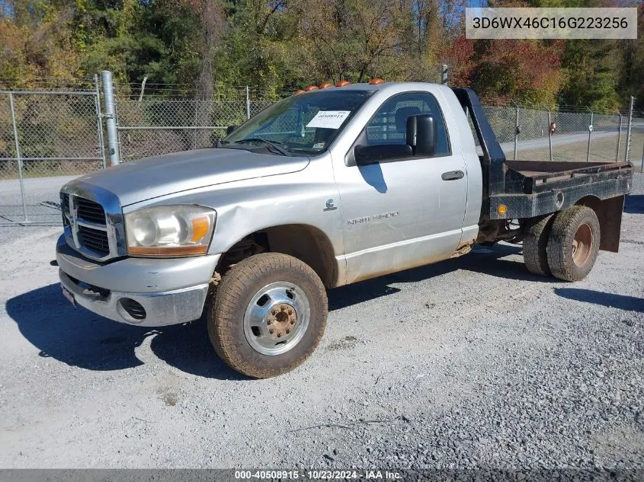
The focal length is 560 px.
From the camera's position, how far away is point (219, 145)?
206 inches

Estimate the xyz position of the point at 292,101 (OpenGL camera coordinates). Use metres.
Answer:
(-0.28, 1.31, -5.27)

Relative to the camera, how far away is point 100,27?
2959 centimetres

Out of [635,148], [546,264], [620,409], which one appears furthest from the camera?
[635,148]

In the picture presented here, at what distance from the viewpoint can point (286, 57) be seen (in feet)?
85.4

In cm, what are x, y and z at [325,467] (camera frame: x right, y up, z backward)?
(2, -121, -299)

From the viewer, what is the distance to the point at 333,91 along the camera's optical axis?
5.01 m

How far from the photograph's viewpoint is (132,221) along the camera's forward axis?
3506mm

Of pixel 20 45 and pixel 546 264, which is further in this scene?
pixel 20 45

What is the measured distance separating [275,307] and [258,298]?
0.48 ft

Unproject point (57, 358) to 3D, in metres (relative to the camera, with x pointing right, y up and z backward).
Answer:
(-2.08, -0.92, -4.43)

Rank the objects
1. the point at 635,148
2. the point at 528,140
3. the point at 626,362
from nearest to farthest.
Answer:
1. the point at 626,362
2. the point at 528,140
3. the point at 635,148

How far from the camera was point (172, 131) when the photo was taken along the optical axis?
14570 millimetres

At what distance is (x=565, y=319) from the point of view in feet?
16.6

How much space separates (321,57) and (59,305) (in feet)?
72.0

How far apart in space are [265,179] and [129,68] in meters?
27.4

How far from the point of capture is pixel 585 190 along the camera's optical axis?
6242 millimetres

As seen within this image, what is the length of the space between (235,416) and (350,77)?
931 inches

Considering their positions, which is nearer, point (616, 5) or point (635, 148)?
point (635, 148)

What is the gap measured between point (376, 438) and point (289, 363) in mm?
979

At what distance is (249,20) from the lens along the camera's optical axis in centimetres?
2827

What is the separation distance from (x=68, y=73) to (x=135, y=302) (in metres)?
23.3
